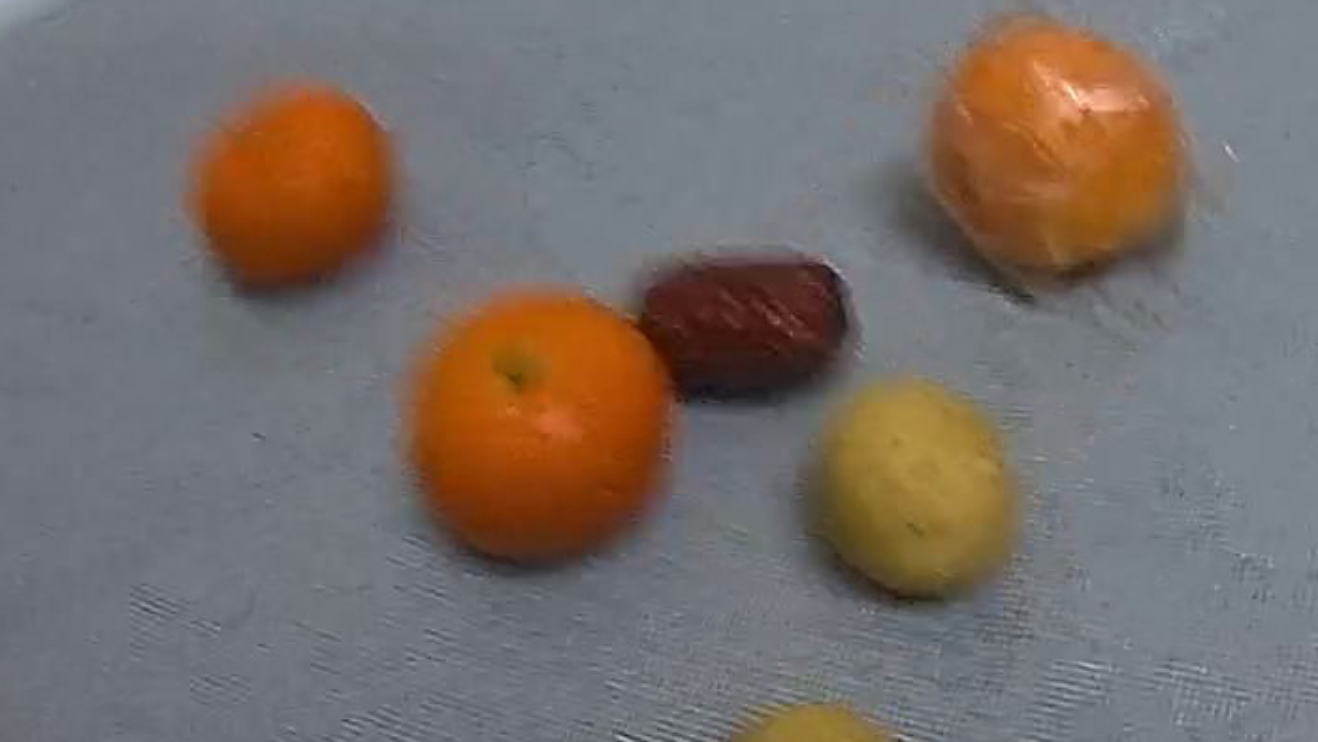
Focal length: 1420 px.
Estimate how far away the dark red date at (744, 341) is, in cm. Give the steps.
Real size ≈ 2.1 cm
Endpoints: (741, 255), (747, 400)
Size in pixels = √((747 − 741)² + (400 − 255)²) = 145 px
Distance from the camera = focal length × real size / size in pixels = 1420 × 2.1 / 145 = 20.6 cm
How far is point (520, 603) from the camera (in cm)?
19.0
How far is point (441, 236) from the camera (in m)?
0.24
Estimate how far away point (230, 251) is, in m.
0.23
